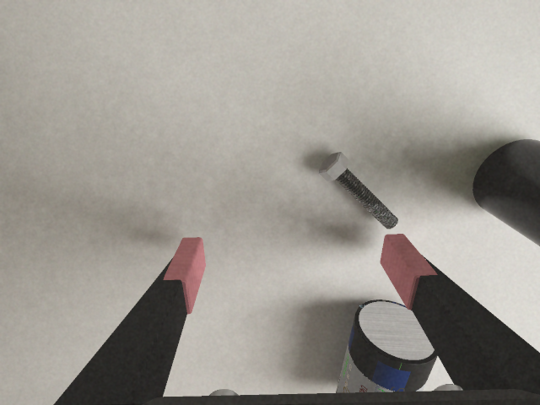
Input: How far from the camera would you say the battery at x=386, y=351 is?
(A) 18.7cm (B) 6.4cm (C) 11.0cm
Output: C
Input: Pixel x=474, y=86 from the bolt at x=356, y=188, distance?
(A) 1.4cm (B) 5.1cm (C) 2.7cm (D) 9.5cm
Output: B
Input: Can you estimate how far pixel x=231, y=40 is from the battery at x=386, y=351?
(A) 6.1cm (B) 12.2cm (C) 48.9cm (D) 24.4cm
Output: B
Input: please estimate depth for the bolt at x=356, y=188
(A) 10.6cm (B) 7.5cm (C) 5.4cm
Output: A
